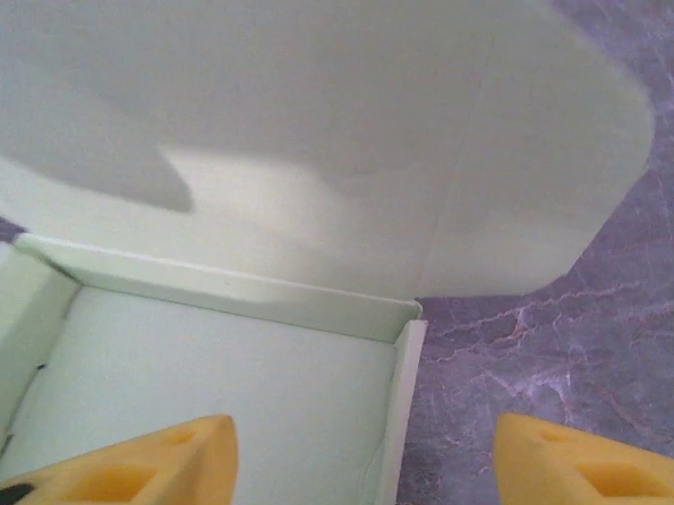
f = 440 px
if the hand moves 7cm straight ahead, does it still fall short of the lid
no
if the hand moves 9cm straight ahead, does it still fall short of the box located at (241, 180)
no
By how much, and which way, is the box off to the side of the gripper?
Looks like 3.2cm to the left.
